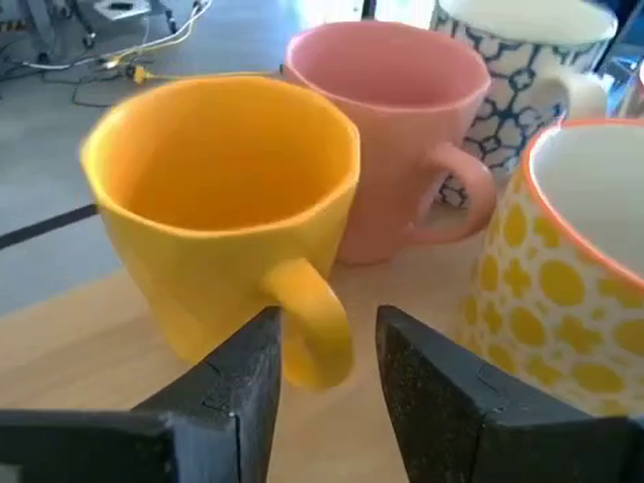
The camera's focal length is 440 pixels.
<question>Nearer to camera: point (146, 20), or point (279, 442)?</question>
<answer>Point (279, 442)</answer>
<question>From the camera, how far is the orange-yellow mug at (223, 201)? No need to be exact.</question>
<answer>189mm</answer>
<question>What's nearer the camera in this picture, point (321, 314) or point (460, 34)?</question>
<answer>Point (321, 314)</answer>
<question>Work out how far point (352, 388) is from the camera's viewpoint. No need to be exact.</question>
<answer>190mm</answer>
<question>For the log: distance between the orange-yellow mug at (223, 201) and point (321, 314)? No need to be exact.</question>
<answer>92mm</answer>
